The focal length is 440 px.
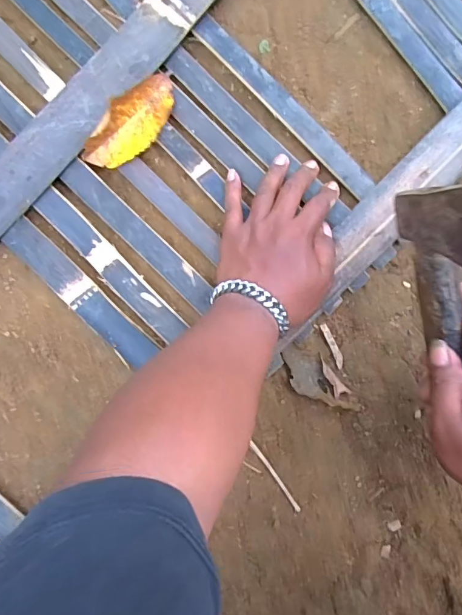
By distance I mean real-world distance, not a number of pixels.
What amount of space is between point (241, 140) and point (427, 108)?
191 millimetres

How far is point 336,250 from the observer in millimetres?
418

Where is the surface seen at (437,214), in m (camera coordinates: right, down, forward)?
(0.142, -0.064, 0.296)

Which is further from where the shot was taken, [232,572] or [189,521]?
[232,572]

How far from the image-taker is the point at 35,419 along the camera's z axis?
464 millimetres

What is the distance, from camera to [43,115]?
41.3 cm

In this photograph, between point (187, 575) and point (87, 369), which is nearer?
point (187, 575)

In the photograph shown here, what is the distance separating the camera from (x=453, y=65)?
1.371 ft

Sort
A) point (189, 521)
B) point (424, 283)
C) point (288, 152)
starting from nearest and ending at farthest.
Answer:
point (189, 521) < point (424, 283) < point (288, 152)

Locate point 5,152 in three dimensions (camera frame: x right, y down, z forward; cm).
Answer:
(-21.3, -14.7, 41.9)

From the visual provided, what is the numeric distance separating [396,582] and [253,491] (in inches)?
6.64

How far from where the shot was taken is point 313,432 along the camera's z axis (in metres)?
0.455

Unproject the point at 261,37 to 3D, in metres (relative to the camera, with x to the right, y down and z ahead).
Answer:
(0.031, -0.275, 0.438)

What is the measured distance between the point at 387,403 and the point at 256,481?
0.158m

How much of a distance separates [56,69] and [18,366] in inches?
11.94

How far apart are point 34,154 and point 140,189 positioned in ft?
0.333

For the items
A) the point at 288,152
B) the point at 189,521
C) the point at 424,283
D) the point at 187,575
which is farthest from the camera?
the point at 288,152

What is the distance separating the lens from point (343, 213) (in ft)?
1.411

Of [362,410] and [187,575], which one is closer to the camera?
[187,575]

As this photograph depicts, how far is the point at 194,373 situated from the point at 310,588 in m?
0.343

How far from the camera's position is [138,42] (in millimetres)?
407

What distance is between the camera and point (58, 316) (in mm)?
459

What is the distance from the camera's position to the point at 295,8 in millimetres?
435
